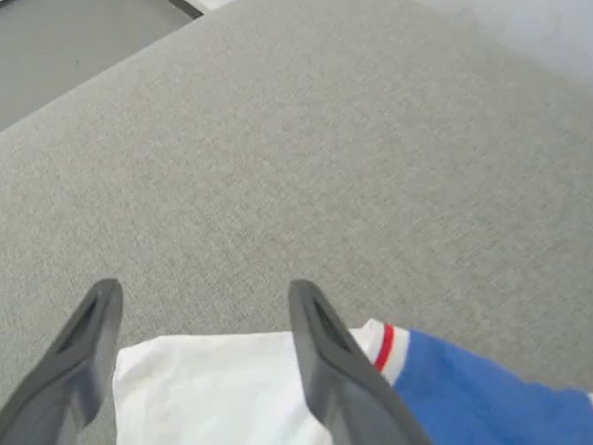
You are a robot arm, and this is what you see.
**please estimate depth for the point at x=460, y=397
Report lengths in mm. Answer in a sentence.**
It's about 186 millimeters away.

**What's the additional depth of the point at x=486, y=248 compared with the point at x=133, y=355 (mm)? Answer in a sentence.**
It's 35 millimeters farther away.

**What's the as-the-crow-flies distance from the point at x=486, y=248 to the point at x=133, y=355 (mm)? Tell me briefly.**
Best guess: 188 millimeters.

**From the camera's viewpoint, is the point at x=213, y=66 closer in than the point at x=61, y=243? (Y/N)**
N

